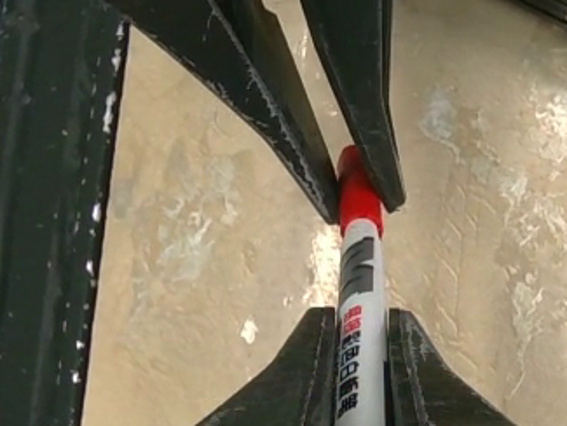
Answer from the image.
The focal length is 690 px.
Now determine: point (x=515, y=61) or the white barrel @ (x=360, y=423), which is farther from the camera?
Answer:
Point (x=515, y=61).
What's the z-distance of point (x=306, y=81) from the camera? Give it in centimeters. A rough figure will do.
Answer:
29 centimeters.
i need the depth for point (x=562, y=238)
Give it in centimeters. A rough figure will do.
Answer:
25 centimeters.
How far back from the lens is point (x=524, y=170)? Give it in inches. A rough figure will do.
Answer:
10 inches.
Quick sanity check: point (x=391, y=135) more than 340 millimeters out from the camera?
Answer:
No.
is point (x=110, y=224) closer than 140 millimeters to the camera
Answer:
No.
